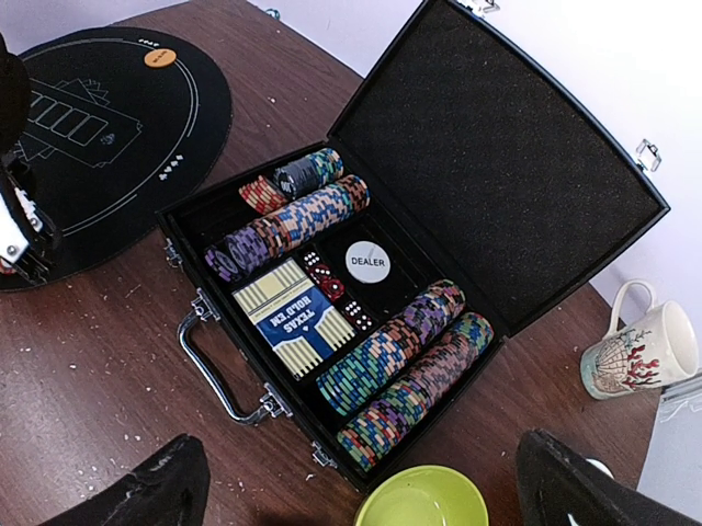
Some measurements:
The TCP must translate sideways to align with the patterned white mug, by 0.315 metres right.
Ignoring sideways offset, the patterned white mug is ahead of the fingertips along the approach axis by 0.178 metres.
